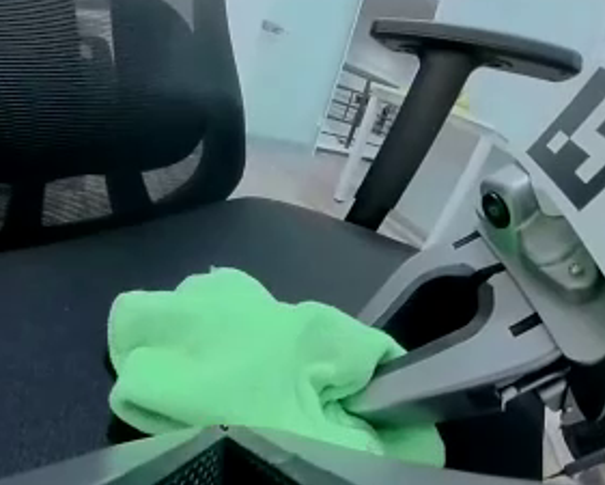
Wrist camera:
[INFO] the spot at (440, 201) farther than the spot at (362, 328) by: 214 centimetres
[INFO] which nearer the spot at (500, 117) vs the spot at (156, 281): The spot at (156, 281)
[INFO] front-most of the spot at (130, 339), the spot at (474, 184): The spot at (130, 339)
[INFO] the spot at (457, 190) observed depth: 191 centimetres
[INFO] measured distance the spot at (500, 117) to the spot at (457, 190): 61 centimetres
